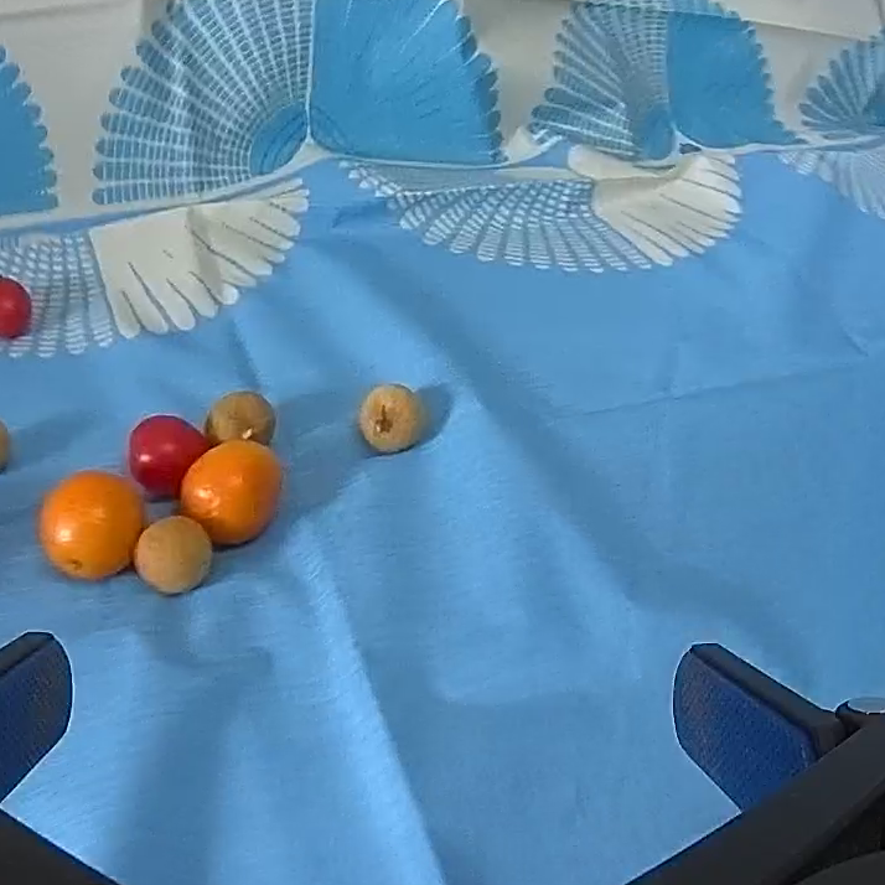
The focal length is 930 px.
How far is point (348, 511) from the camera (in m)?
0.33
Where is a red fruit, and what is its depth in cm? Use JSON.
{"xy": [167, 444], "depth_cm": 33.2}
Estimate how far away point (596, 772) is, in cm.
24.4
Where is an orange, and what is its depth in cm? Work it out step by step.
Location: (91, 517)
Opposite edges: (70, 576), (109, 471)
Span in the image = sqrt((109 - 70)**2 + (576 - 471)**2) = 112 px
Physical span ~ 3.8 cm
Distance = focal length * physical span / span in the image = 930 * 3.8 / 112 = 31.6 cm
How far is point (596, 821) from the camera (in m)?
0.23
